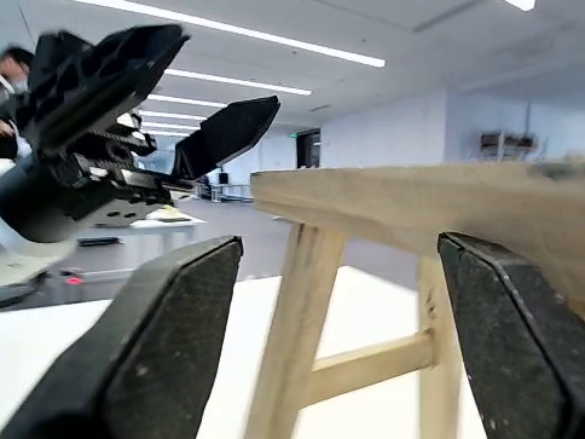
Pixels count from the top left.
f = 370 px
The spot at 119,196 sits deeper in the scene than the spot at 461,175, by 5.0 inches.
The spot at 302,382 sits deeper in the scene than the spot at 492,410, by 5.0 inches.
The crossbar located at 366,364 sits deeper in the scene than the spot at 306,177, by 2.8 inches.
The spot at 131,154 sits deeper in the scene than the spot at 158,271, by 6.7 inches.
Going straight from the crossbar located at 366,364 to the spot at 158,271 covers 7.6 inches.
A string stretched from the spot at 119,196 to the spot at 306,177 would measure 4.7 inches.
